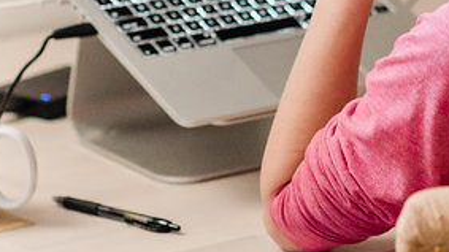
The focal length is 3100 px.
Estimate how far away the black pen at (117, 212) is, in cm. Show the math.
Edge pixels: (54, 199), (180, 230)
Real size across the line of sight ≈ 11.5 cm
Apparent size = √((180 − 54)² + (230 − 199)²) = 130 px
Depth = focal length × real size / apparent size = 3100 × 11.5 / 130 = 274.2 cm
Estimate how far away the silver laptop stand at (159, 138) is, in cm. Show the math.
Edge pixels: (70, 80), (259, 168)
Real size across the line of sight ≈ 19.6 cm
Apparent size = √((259 − 70)² + (168 − 80)²) = 208 px
Depth = focal length × real size / apparent size = 3100 × 19.6 / 208 = 292.1 cm
